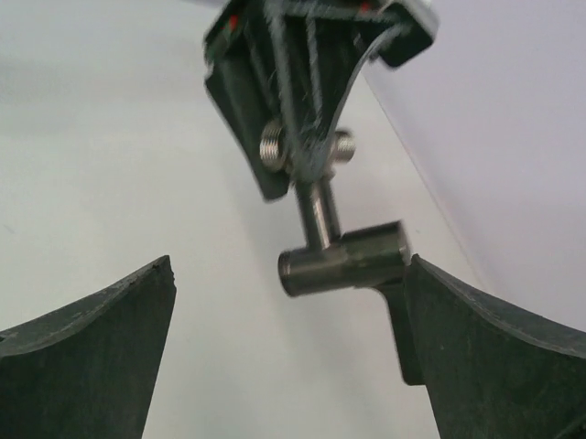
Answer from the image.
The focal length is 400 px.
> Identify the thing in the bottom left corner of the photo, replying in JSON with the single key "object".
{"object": "gripper finger"}
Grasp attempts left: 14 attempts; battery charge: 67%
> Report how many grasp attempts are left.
14 attempts
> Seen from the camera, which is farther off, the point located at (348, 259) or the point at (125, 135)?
point at (125, 135)
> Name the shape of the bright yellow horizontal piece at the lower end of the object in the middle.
It's dark, not yellow; a cylinder
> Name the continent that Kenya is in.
Africa
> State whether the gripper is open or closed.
Open
